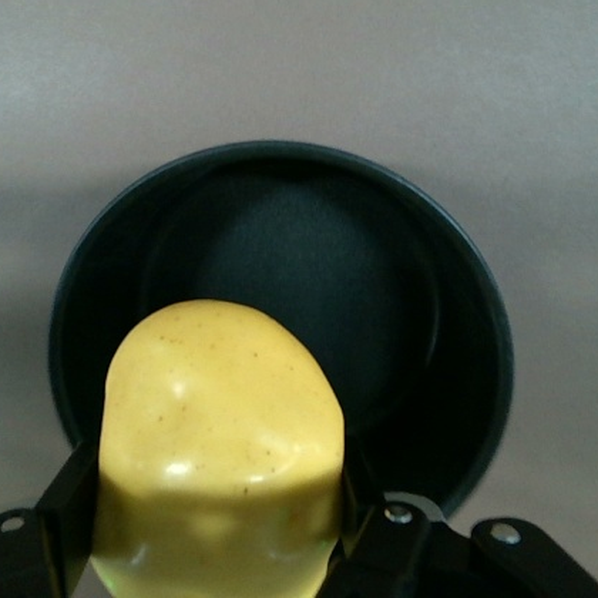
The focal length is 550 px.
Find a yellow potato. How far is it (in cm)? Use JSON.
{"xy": [221, 442], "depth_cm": 12.9}
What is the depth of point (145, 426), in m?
0.135
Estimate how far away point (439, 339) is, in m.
0.266
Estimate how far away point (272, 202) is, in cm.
27.2
